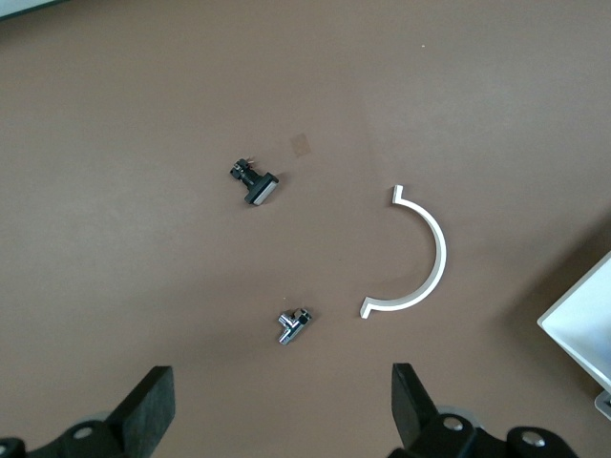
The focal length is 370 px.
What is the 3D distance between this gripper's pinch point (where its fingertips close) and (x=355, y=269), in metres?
0.38

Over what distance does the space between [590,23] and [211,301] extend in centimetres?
64.3

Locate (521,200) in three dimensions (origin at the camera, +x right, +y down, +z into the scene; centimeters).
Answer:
(29.8, -4.5, 51.3)

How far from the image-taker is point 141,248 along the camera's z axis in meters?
0.55

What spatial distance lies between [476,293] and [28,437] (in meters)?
0.74

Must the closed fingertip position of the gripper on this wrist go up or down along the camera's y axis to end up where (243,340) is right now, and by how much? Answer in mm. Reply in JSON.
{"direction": "down", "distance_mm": 99}

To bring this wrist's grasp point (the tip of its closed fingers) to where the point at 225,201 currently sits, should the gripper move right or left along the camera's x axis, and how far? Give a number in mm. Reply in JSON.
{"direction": "left", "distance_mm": 110}

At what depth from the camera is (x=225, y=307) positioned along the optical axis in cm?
55.3

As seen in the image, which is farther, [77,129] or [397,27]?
[77,129]

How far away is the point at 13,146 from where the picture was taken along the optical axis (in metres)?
0.55

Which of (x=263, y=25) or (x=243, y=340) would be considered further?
(x=243, y=340)

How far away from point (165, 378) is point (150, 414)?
0.02 metres

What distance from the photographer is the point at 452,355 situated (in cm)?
54.1

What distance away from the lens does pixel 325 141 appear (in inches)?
20.48

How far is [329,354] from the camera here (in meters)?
0.55

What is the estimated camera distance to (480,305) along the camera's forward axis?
1.743 feet

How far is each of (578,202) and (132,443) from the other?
592 mm

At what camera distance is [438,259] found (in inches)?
20.45

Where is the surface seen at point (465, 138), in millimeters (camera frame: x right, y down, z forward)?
(217, -131, 509)

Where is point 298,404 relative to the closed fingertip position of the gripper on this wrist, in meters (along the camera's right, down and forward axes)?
(-0.005, 0.199, 0.398)

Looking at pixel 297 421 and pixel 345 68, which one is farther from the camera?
pixel 297 421

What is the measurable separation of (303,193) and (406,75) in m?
0.21

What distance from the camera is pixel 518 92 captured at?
1.635 ft

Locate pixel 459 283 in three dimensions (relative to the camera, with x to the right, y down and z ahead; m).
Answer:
(0.217, 0.073, 0.530)

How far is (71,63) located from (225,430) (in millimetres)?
595
